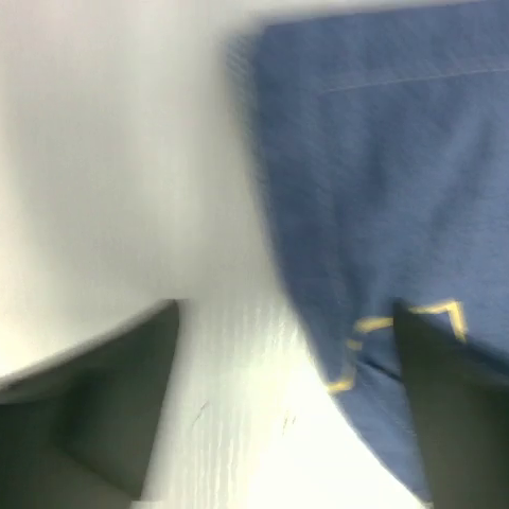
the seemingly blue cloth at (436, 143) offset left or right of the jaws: 5 centimetres right.
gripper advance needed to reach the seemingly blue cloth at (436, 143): 4 centimetres.
